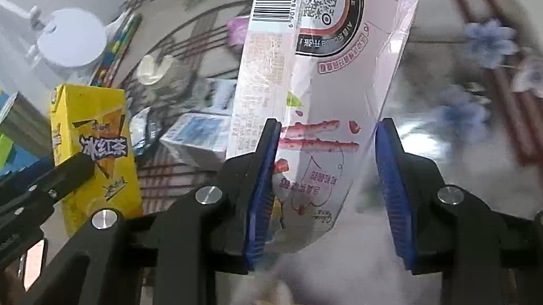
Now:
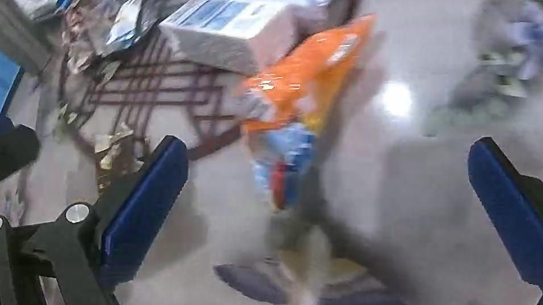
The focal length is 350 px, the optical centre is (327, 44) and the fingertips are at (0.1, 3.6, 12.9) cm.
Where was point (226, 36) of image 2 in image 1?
[208, 150]
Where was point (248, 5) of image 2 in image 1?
[221, 122]
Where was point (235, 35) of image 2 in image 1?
[213, 149]
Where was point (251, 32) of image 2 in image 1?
[223, 145]
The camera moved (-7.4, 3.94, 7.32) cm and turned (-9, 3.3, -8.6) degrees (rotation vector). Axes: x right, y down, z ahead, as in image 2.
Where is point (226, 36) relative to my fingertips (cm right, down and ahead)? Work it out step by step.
Same point in image 1: (208, 150)
Lens distortion: too large to triangulate
Depth ≈ 24.9 cm
Right of the camera ≈ -7.4 cm
Down from the camera ≈ -0.6 cm
Offset = (right, down, depth) − fingertips = (-7.4, -0.6, 24.9) − (0.1, 3.6, 12.9) = (-7.5, -4.2, 12.0) cm
Between the fingers? no
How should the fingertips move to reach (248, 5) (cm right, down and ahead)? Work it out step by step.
Same point in image 1: (221, 122)
Lens distortion: too large to triangulate
Depth ≈ 27.7 cm
Right of the camera ≈ -6.4 cm
Down from the camera ≈ -3.2 cm
Offset = (right, down, depth) − fingertips = (-6.4, -3.2, 27.7) − (0.1, 3.6, 12.9) = (-6.5, -6.8, 14.8) cm
Between the fingers? no
